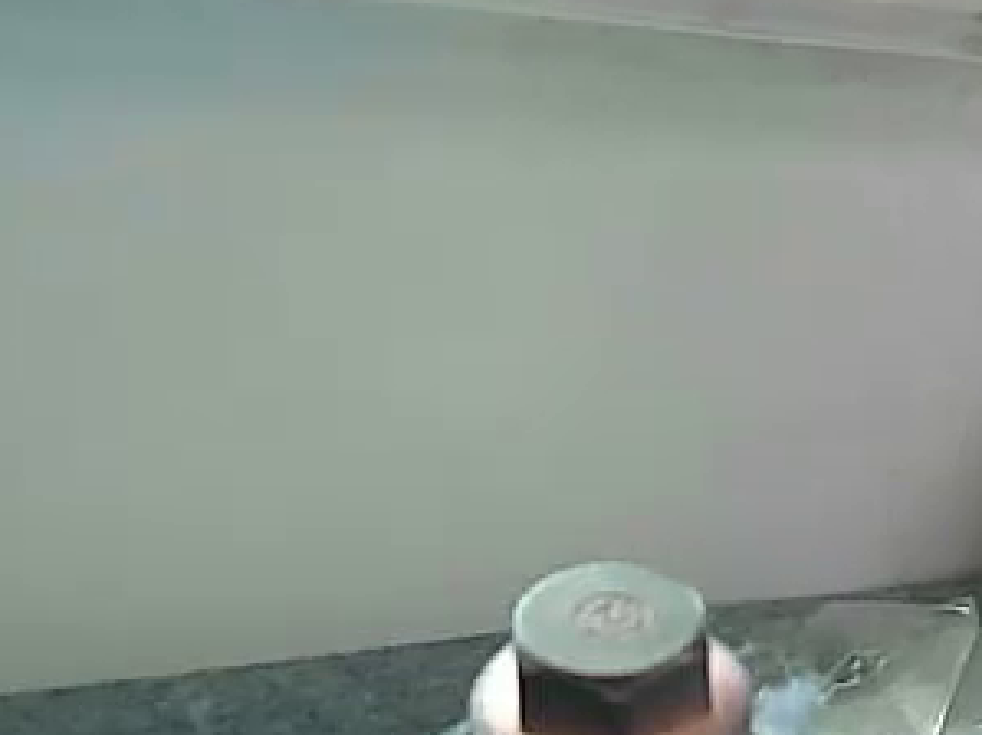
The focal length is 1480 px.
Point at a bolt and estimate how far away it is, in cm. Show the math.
Position in the image: (612, 661)
Opposite edges: (518, 667), (708, 651)
Size in the image = √((708 - 518)² + (667 - 651)²) = 191 px
Real size ≈ 1.6 cm
Distance = focal length × real size / size in the image = 1480 × 1.6 / 191 = 12.4 cm
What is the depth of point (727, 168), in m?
0.562
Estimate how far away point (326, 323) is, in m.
0.512
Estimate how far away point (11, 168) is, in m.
0.447
